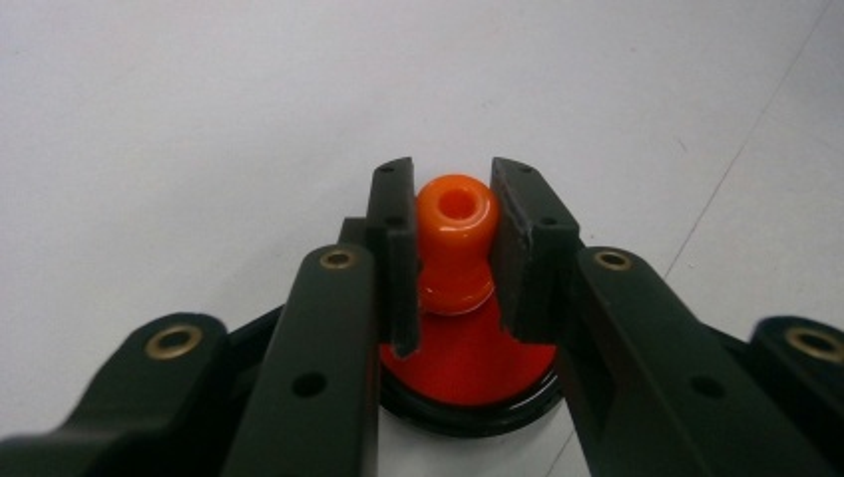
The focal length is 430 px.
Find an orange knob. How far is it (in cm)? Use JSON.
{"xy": [456, 239], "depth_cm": 9.5}
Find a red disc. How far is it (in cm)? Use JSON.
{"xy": [468, 364], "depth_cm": 10.6}
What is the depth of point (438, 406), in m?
0.100
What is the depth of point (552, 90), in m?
0.176
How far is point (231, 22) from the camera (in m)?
0.179
